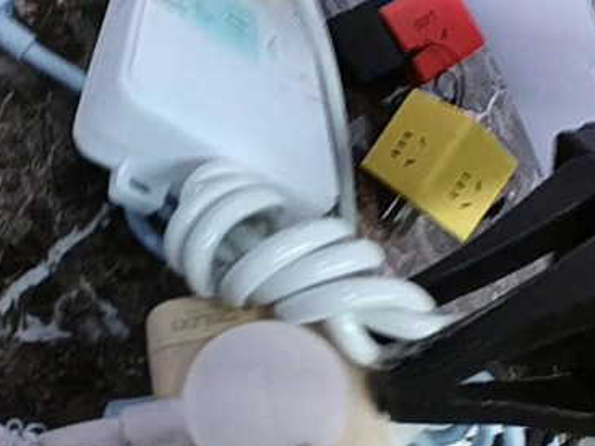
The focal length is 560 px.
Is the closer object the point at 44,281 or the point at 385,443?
the point at 385,443

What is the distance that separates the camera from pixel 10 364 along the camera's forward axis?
0.16 m

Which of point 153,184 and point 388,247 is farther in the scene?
point 388,247

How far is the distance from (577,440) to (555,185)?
0.50 metres

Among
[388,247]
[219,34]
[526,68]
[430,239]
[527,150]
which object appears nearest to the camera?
[219,34]

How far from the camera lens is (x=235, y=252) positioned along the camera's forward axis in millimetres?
135

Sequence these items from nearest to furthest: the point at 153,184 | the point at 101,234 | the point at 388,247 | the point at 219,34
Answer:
the point at 153,184, the point at 219,34, the point at 101,234, the point at 388,247

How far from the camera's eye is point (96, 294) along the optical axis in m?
0.19

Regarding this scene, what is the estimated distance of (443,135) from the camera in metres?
0.30

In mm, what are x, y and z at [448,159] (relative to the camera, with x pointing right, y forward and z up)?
(82, 296, 35)

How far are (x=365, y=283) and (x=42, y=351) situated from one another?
11.3 cm

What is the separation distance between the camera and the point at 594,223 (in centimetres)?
12.8

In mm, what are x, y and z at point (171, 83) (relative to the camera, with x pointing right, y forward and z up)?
(-33, 142, 37)

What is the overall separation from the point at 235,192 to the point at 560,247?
0.08 meters

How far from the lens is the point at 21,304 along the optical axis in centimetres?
16.8

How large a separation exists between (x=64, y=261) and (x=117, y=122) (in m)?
0.08

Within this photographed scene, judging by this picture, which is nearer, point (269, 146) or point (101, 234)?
point (269, 146)

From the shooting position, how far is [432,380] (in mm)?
124

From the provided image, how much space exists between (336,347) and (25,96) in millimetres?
152

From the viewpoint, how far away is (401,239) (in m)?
0.35

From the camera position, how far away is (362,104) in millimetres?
371

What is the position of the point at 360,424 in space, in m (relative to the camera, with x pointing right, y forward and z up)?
(0.015, 0.123, -0.046)

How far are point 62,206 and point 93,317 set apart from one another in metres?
0.04
